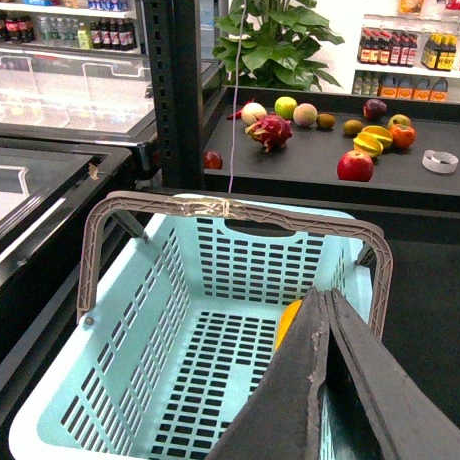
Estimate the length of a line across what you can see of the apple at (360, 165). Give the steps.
Real span ≈ 9.2 cm
Edge pixels: (338, 164), (373, 167)
Span in pixels = √((373 - 338)² + (167 - 164)²) = 35 px
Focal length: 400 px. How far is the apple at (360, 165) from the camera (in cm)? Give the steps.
Depth = focal length · real span / span in pixels = 400 · 9.2 / 35 = 105.1 cm
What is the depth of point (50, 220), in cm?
59.6
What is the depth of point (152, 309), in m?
0.513
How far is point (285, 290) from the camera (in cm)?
65.6
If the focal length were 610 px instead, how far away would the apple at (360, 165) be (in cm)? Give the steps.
Depth = focal length · real span / span in pixels = 610 · 9.2 / 35 = 160.3 cm
